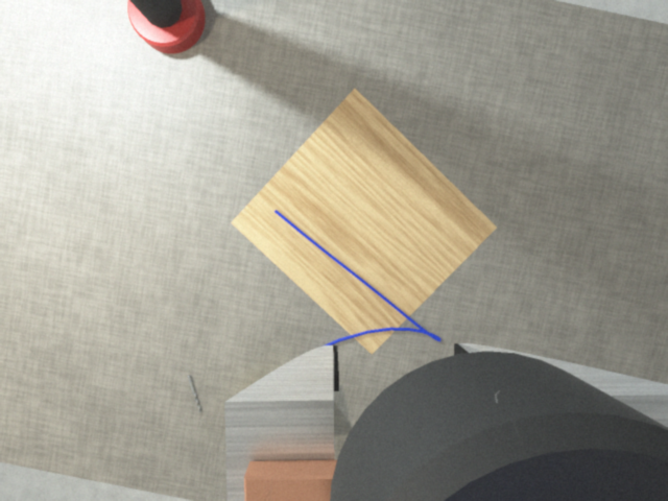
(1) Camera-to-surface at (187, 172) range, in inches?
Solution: Roughly 17.0 inches.
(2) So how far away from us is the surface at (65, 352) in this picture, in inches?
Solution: It's roughly 17.8 inches from the lens.
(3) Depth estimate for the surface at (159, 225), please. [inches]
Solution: The depth is 17.2 inches.
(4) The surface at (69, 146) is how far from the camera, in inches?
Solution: Roughly 17.0 inches from the viewpoint.
